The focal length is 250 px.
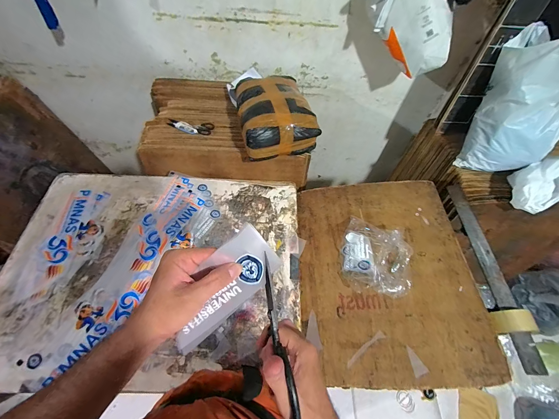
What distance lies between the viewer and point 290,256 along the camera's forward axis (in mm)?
736

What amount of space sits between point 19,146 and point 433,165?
175.8 cm

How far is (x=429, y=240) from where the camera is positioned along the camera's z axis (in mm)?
722

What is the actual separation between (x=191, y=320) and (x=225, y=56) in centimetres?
108.5

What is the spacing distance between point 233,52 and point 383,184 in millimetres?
795

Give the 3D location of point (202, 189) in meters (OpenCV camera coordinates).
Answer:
(-0.260, -0.069, 0.852)

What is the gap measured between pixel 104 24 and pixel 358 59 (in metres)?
0.993

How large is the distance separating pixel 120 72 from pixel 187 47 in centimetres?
35.0

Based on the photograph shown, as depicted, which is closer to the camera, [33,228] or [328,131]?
[33,228]

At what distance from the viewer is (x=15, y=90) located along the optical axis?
3.588 feet

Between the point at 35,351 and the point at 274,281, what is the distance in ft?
1.916

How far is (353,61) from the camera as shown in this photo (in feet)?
3.396

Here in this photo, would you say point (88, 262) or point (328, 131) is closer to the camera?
point (88, 262)

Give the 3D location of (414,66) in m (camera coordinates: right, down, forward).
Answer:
(0.455, -0.482, 0.846)

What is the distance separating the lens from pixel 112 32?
3.195 feet

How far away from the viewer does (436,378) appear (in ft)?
1.850

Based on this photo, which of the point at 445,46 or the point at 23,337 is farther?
the point at 445,46

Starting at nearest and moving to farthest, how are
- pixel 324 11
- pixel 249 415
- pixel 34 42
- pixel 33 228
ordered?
pixel 249 415
pixel 33 228
pixel 324 11
pixel 34 42

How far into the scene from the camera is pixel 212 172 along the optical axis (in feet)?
3.148

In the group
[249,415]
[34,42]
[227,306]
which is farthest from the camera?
[34,42]

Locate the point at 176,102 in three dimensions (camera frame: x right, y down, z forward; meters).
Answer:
(-0.424, -0.439, 1.031)

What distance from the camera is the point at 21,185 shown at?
3.583 feet

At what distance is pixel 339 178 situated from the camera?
1.678 meters
